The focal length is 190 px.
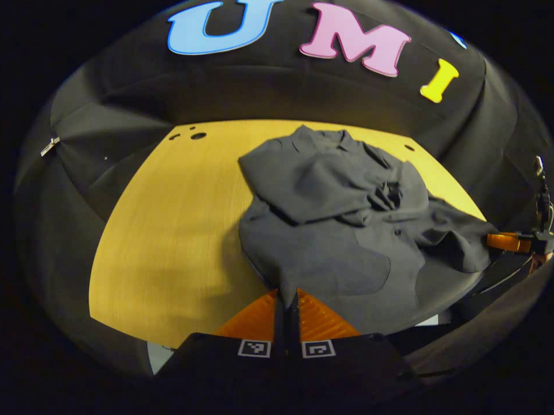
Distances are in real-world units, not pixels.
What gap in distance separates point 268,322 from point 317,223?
211 millimetres

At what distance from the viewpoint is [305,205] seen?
0.30m

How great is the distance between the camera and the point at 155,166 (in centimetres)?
43.2

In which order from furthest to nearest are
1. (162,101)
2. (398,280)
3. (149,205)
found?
(162,101), (149,205), (398,280)

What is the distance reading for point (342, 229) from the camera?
0.27m

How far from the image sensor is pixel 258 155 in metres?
0.43

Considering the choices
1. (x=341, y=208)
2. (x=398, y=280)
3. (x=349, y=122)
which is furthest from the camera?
(x=349, y=122)

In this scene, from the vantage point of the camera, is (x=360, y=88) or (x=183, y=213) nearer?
(x=183, y=213)

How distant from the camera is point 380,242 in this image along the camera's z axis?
25.0 cm

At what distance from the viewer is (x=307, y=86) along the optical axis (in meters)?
0.49

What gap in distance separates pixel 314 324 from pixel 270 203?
254 millimetres

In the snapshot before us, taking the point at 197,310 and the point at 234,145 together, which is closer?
the point at 197,310

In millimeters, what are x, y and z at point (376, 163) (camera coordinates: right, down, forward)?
(281, -143, 459)

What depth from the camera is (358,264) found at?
0.21 m

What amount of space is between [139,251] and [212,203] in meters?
0.18

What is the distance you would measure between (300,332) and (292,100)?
69.7 cm

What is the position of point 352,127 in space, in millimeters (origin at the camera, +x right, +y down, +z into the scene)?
(313, -388, 669)

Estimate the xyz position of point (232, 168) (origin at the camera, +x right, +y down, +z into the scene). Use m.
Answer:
(-0.108, -0.107, 0.425)

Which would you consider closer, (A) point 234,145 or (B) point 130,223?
(B) point 130,223

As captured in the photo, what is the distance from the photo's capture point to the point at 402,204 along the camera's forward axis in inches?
12.22

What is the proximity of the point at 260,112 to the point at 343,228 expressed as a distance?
1.885 ft

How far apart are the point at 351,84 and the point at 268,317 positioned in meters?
0.72

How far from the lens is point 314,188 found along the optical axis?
318 millimetres
